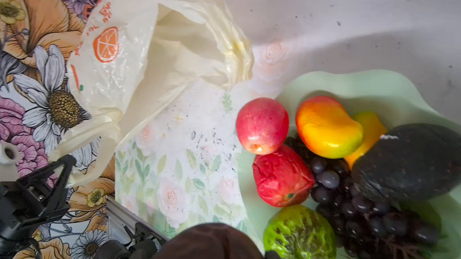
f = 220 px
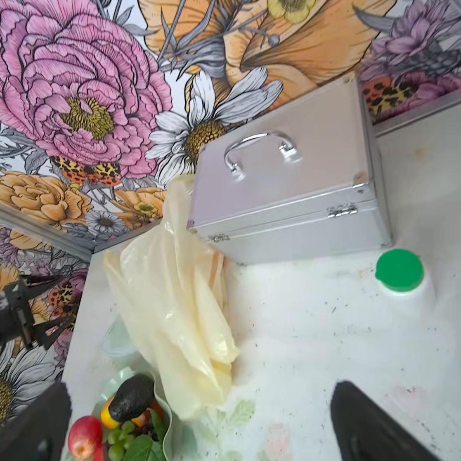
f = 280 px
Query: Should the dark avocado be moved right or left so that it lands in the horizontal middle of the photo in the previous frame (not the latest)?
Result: Left.
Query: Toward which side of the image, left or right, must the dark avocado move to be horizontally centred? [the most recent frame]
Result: Right.
